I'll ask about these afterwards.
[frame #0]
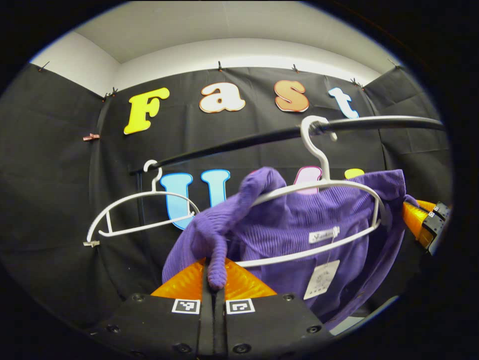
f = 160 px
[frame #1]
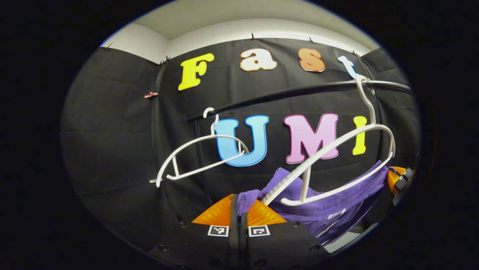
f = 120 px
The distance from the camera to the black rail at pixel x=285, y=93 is nineteen centimetres.
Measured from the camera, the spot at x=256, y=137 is sixty-five centimetres away.
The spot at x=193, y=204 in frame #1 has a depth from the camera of seventy-seven centimetres.
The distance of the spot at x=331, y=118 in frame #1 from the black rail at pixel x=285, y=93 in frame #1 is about fifty-nine centimetres.
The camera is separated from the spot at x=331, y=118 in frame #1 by fifty-six centimetres.
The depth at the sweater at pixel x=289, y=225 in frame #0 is eighteen centimetres.
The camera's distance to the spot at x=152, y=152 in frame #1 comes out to seventy-four centimetres.
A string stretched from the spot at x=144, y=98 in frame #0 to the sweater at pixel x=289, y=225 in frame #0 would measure one hundred five centimetres.
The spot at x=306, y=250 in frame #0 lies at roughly eighteen centimetres from the camera.
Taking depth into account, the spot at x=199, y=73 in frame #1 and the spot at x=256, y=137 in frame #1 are sixty-three centimetres apart.
